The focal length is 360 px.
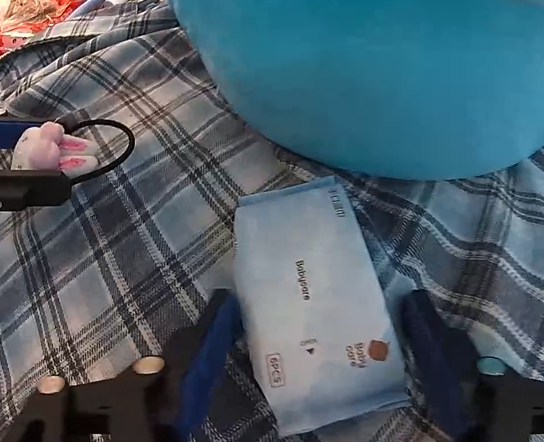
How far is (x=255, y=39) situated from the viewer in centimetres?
9.4

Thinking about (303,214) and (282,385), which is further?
(303,214)

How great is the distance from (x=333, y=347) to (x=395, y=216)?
0.068 meters

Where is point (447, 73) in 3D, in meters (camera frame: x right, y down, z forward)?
(0.046, -0.039, 0.080)

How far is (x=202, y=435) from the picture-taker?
4.03 inches

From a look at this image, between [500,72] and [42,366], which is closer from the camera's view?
[500,72]

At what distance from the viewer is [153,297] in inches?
5.34

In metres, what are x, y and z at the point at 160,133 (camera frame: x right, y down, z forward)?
(-0.066, -0.050, 0.197)

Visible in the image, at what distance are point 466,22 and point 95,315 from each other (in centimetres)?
16.2

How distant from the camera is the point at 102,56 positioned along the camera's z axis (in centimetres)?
22.8

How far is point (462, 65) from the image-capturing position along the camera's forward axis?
76 mm

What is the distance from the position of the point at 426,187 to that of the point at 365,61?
82mm

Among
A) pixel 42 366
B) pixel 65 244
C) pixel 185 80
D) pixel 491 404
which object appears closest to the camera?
pixel 491 404

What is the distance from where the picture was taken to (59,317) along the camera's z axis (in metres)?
0.134

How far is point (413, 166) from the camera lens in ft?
0.428

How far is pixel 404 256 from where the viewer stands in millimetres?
131

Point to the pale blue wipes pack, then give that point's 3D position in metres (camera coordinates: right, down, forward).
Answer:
(319, 312), at (0.014, 0.028, 0.104)

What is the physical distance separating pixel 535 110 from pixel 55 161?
0.199m
